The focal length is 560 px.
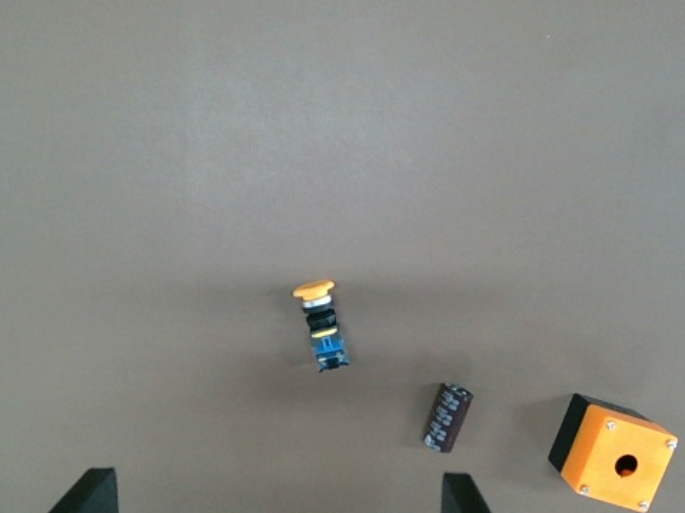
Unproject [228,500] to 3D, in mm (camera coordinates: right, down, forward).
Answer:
(-117, 251, 549)

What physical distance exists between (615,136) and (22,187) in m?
0.552

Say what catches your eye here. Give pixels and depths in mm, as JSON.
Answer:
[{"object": "orange-yellow capped button", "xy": [321, 325], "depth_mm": 503}, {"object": "orange box", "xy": [612, 452], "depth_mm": 494}]

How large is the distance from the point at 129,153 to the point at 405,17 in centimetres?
27.8

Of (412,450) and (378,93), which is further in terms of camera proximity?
(412,450)

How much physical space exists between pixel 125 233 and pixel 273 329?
16.7 centimetres

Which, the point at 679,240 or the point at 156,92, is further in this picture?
the point at 679,240

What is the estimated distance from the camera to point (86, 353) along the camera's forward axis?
52.6 centimetres

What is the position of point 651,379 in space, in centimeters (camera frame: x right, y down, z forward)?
(30.6, 12.2, 55.2)

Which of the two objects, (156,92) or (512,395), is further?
(512,395)

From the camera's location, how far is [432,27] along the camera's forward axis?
505mm

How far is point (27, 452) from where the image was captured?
535 millimetres

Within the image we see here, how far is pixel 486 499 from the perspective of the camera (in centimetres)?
56.1

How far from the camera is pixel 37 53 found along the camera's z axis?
49.3 centimetres

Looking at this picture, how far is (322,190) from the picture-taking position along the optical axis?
518 mm

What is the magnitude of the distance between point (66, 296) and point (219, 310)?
0.148 m

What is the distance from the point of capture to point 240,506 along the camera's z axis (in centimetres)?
55.0

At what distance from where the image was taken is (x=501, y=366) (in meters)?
0.544
